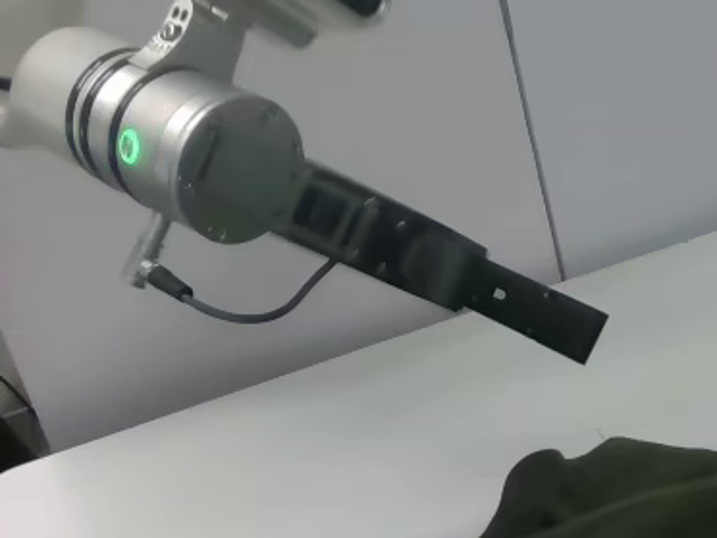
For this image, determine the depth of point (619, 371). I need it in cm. About 70.7 cm from the camera.
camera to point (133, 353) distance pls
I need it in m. 0.868 m.
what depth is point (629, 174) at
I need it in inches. Looks like 34.8 in.
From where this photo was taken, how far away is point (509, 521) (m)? 0.564 m, roughly.
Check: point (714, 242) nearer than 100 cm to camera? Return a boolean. True
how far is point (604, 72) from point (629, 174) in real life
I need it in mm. About 82 mm.
